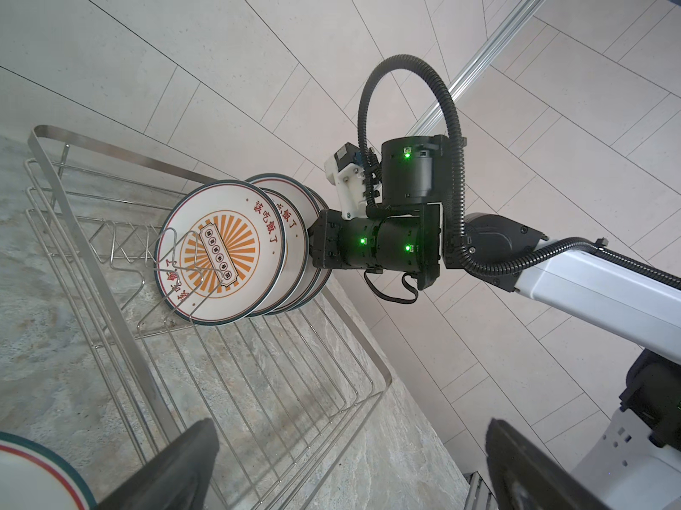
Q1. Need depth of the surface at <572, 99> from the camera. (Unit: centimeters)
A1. 67.9 cm

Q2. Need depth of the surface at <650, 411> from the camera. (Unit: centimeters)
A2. 26.1 cm

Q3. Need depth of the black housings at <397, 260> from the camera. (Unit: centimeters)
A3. 30.0 cm

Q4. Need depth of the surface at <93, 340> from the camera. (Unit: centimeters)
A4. 29.2 cm

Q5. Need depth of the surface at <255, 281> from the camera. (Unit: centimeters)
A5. 36.3 cm

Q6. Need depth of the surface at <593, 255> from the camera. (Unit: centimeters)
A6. 24.6 cm

